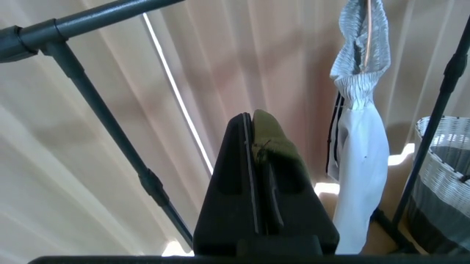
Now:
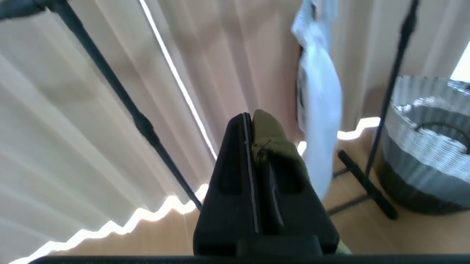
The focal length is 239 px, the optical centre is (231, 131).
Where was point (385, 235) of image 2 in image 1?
out of view
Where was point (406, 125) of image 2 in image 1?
[447, 174]
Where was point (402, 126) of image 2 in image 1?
[442, 174]
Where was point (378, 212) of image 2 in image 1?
out of view
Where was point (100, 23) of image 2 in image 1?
[105, 60]
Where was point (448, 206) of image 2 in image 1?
out of view
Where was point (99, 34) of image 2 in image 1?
[104, 73]
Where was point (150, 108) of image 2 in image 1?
[157, 151]
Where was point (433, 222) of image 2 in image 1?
out of view
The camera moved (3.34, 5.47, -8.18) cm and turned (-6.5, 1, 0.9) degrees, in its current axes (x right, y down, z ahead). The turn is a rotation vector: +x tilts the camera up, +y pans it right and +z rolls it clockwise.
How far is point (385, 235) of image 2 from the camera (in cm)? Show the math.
Same point in image 1: out of view, so can't triangulate
Depth by eye ~ 98.0 cm
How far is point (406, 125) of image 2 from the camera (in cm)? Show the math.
Same point in image 1: (447, 174)
Lens distortion: too large to triangulate
Depth by eye ~ 80.7 cm
